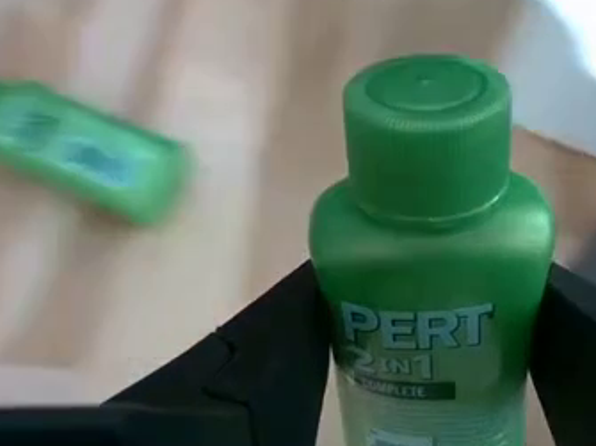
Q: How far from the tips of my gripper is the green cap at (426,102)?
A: I'd put it at 43 mm.
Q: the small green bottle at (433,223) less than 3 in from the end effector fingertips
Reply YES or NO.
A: YES
